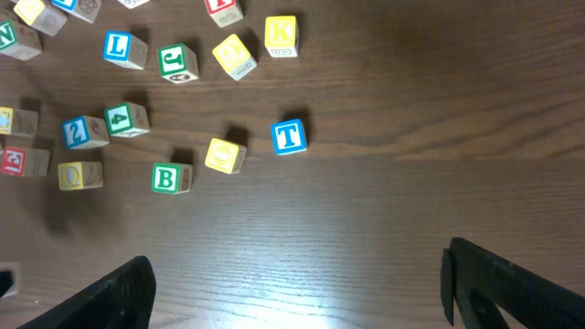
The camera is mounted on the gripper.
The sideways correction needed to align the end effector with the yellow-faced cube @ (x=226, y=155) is 2.6 inches to the left.
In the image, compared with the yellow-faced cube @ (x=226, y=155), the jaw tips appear lower.
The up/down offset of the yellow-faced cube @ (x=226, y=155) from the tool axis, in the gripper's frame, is 1.8 inches down.
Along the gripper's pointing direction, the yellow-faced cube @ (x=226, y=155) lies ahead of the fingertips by 8.0 inches.
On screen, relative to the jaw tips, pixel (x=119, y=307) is lower.
